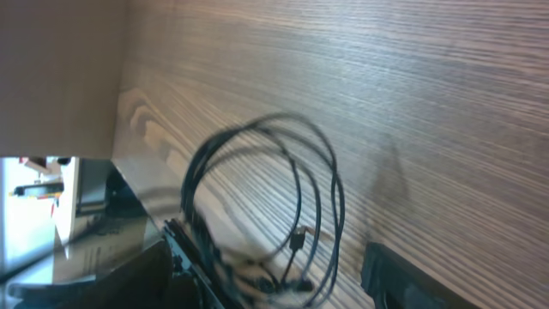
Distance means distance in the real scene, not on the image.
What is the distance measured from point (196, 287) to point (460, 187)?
357 mm

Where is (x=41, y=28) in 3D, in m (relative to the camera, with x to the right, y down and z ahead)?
(-0.493, -0.268, 0.591)

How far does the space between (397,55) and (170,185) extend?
443mm

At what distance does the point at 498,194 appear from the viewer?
0.183 m

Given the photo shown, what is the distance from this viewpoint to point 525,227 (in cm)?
17.4

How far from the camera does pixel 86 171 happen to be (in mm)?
2011

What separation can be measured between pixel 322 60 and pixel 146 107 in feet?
1.489

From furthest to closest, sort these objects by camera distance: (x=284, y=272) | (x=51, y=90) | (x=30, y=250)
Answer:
1. (x=30, y=250)
2. (x=51, y=90)
3. (x=284, y=272)

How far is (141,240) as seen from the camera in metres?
2.615

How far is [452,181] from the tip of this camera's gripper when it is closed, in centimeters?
17.1

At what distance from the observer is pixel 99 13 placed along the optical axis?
0.642 m

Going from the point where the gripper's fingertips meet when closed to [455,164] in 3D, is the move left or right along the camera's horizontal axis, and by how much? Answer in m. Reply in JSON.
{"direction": "right", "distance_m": 0.133}

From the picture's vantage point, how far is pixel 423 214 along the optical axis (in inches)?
8.50

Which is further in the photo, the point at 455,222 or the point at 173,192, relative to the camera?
the point at 173,192

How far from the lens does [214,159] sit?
41.8 centimetres

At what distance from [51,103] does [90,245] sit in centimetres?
217.4

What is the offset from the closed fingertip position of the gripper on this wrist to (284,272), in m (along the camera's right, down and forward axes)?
(0.015, 0.103, 0.227)

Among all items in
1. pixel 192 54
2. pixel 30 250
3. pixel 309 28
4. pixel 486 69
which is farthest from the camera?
pixel 30 250

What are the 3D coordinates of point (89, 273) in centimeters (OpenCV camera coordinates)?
(-160.4, 105.4, 242.7)

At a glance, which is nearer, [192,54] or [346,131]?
[346,131]

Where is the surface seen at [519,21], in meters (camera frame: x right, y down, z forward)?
(0.157, -0.084, 0.175)

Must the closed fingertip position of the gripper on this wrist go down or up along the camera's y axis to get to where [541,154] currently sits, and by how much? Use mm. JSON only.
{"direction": "up", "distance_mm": 35}

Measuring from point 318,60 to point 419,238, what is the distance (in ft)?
0.614

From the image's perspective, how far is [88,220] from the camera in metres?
2.252

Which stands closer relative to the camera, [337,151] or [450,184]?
[450,184]

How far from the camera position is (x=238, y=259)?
0.381 m

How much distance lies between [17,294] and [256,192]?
2428mm
